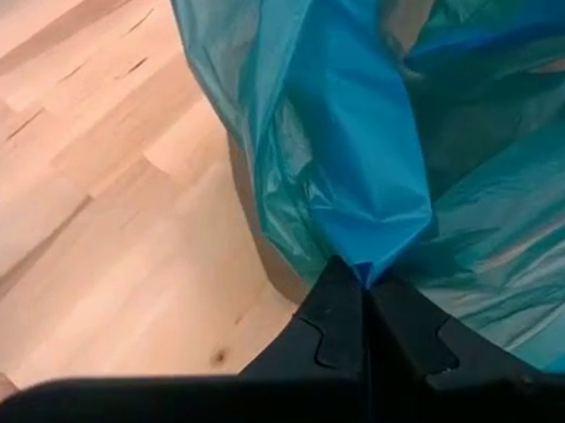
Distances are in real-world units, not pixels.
The vector from the spot at pixel (x=381, y=315) to the spot at pixel (x=227, y=244) has a length of eleven inches.
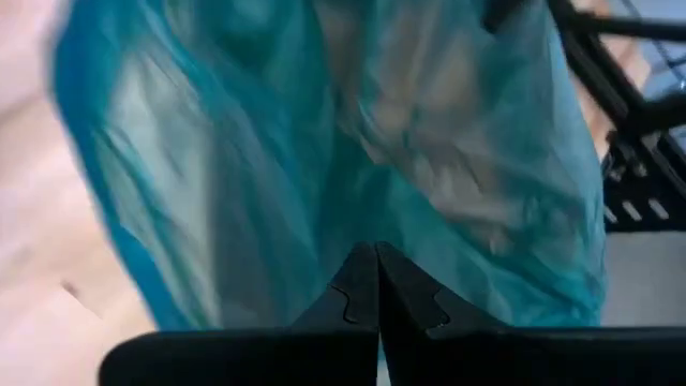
The vector from the spot at pixel (x=34, y=31) to the spot at pixel (x=95, y=351) has a length of eleven inches.
